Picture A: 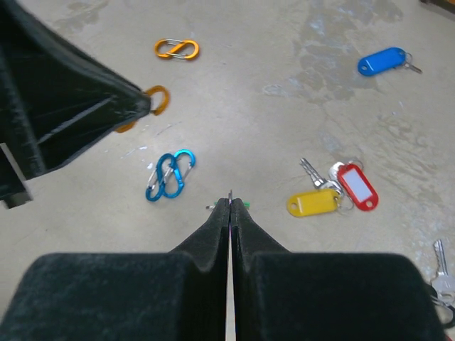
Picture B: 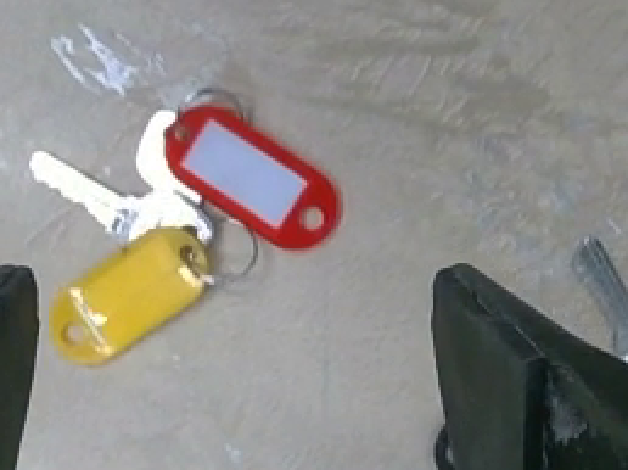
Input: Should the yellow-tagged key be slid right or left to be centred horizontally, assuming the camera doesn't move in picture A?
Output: Left.
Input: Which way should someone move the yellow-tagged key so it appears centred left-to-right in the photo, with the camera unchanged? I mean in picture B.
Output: Right.
